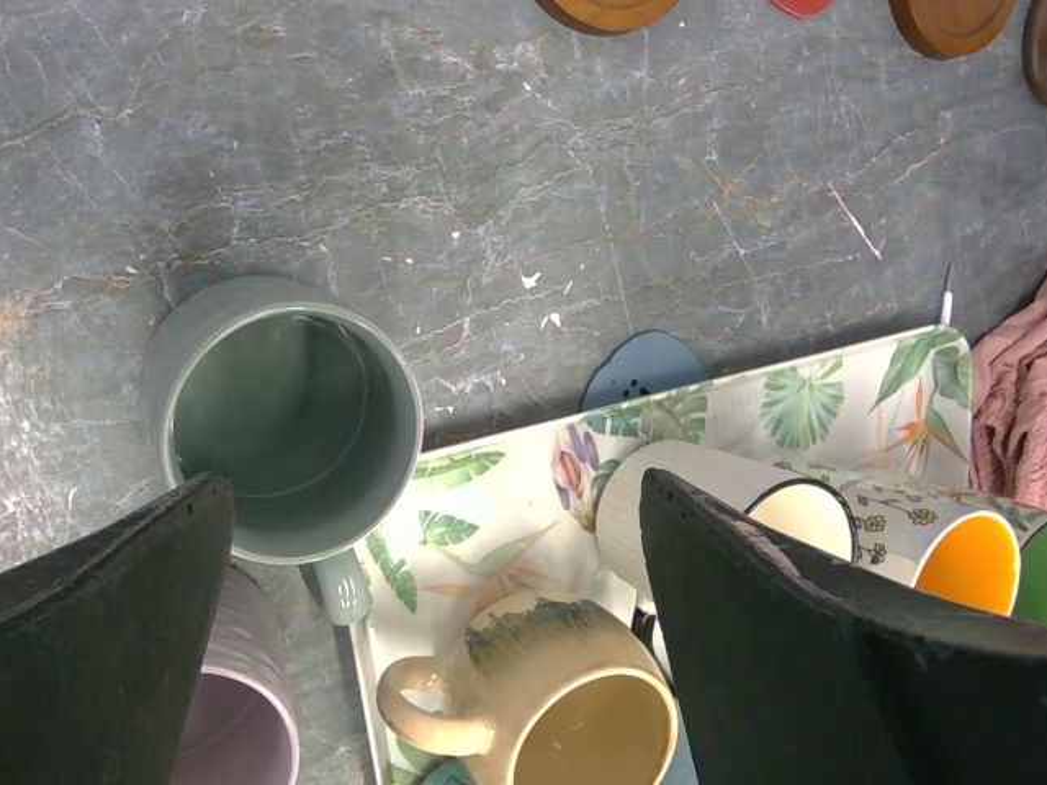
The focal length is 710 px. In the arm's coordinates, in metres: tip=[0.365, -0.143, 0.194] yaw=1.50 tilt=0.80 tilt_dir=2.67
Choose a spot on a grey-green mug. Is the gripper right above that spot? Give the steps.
Grey-green mug: at (278, 385)
Spot straight below the gripper: (282, 377)
Gap right in the image ≈ -0.002 m
Gap up in the image ≈ -0.003 m
Image right, in the arm's axes = (cos(yaw), sin(yaw)) = (cos(1.50), sin(1.50)) = (0.071, 0.997)
Image up, in the arm's axes = (-sin(yaw), cos(yaw)) = (-0.997, 0.071)
Move = gap right · image right + gap up · image up = -0.002 · (0.071, 0.997) + (-0.003) · (-0.997, 0.071) = (0.003, -0.002) m
Goal = tip + move = (0.365, -0.143) + (0.003, -0.002) = (0.368, -0.145) m
Distance to move = √(0.003² + (-0.002)²) = 0.004 m
Lined up (within 0.02 m)? 0.004 < 0.02, so yes
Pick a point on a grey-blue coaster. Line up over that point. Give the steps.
Grey-blue coaster: at (653, 363)
Spot straight below the gripper: (282, 377)
Gap right in the image ≈ 0.203 m
Gap up in the image ≈ -0.004 m
Image right, in the arm's axes = (cos(yaw), sin(yaw)) = (cos(1.50), sin(1.50)) = (0.071, 0.997)
Image up, in the arm's axes = (-sin(yaw), cos(yaw)) = (-0.997, 0.071)
Move = gap right · image right + gap up · image up = 0.203 · (0.071, 0.997) + (-0.004) · (-0.997, 0.071) = (0.018, 0.202) m
Goal = tip + move = (0.365, -0.143) + (0.018, 0.202) = (0.383, 0.059) m
Distance to move = √(0.018² + 0.202²) = 0.203 m
Already lined up (within 0.02 m)? 0.203 ≥ 0.02, so no
